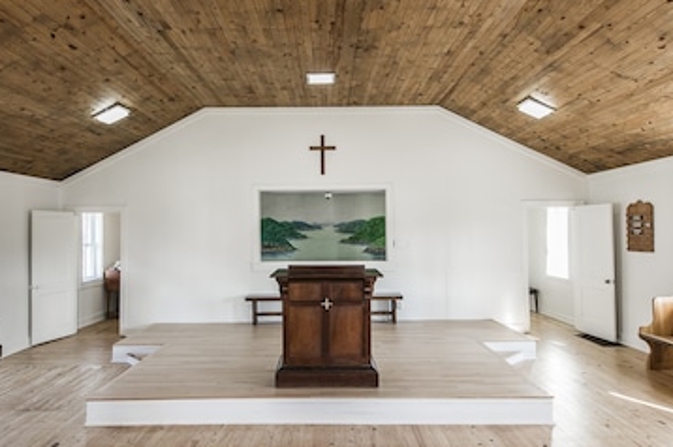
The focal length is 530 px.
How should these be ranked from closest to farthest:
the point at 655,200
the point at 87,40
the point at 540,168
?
the point at 87,40 < the point at 655,200 < the point at 540,168

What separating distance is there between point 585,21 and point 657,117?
68.6 inches

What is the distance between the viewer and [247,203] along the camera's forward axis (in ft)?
23.5

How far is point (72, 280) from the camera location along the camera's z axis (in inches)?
288

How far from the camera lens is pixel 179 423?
4.09 m

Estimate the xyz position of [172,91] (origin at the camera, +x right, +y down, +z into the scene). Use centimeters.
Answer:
(-183, -148, 583)

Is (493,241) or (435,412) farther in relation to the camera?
(493,241)

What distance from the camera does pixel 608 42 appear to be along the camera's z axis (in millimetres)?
3900

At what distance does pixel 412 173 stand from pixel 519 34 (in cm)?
314

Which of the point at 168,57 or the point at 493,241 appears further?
the point at 493,241

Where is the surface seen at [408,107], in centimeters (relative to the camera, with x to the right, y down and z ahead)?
(98, -158, 721)

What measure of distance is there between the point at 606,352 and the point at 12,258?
7.16 metres

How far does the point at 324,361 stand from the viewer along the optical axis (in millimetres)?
4439

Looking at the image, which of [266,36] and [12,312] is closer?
[266,36]

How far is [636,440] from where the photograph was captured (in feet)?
12.4

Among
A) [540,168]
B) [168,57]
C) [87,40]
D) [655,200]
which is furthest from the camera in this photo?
[540,168]

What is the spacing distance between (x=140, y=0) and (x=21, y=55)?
1095mm

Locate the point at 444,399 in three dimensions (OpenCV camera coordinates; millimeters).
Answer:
(827, 1347, 4118)

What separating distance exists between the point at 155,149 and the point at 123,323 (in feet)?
7.90

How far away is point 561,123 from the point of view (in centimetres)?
589

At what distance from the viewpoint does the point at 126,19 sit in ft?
12.5

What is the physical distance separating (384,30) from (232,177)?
3528 millimetres

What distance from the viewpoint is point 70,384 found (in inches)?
201
